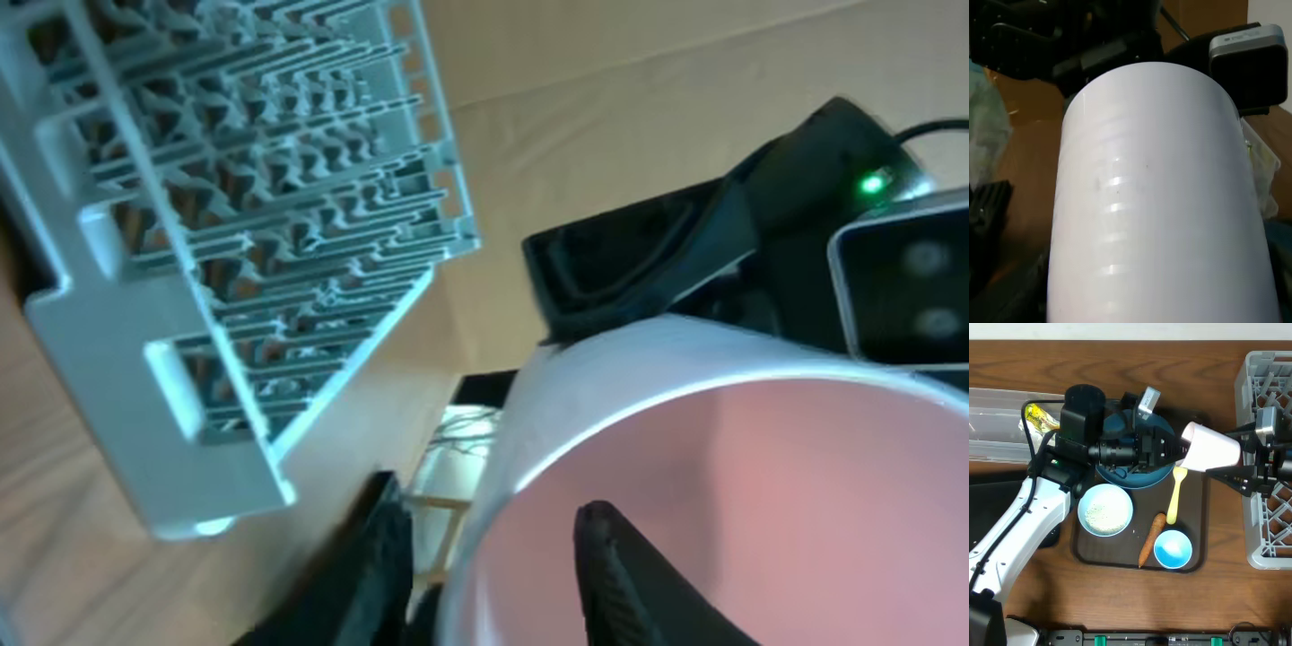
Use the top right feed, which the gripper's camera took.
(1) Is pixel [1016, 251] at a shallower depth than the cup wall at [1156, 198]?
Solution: No.
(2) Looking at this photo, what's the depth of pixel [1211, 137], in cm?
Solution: It's about 8.3 centimetres away.
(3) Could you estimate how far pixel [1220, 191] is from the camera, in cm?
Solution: 7.5 centimetres from the camera.
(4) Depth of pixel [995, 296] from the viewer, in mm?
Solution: Pixel [995, 296] sits about 70 millimetres away.
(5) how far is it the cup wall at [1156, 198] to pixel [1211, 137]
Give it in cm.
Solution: roughly 2.6 centimetres
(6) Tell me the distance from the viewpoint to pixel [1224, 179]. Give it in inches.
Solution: It's 3.1 inches away.
